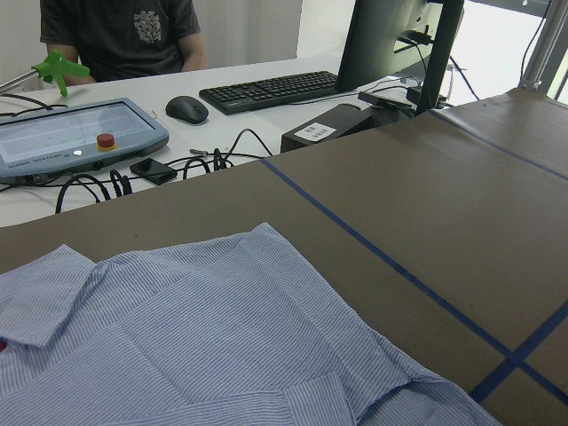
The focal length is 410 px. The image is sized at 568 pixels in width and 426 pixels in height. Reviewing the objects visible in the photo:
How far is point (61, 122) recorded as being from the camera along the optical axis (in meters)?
0.809

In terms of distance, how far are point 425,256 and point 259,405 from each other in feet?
0.839

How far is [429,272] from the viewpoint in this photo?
43.6 centimetres

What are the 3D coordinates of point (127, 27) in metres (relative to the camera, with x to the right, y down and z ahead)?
(-0.503, -0.600, 1.319)

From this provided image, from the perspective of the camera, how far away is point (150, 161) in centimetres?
75.2

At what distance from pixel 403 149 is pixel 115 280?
1.604 ft

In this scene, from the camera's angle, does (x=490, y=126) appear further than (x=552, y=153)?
Yes

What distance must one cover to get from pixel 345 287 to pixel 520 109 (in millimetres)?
735

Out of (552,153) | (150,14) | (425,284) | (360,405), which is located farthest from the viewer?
(150,14)

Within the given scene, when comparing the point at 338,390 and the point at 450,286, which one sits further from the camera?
the point at 450,286

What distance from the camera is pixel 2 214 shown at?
0.611 meters

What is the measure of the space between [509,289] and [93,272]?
0.411 metres

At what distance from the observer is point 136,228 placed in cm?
45.5

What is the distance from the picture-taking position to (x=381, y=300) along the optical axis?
39.7 centimetres

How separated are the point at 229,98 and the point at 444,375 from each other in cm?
85.3

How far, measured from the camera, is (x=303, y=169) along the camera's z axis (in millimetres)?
596

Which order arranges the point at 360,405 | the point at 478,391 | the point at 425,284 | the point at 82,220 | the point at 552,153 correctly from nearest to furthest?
the point at 360,405
the point at 478,391
the point at 425,284
the point at 82,220
the point at 552,153

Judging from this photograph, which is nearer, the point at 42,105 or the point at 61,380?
the point at 61,380

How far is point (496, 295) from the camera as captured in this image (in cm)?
41.6

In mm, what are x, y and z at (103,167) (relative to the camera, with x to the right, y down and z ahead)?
(-322, -86, 735)

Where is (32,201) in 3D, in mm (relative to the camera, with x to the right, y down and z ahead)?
(-392, -21, 640)

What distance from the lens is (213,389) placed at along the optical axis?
0.304 metres

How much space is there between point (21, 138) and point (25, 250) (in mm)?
438
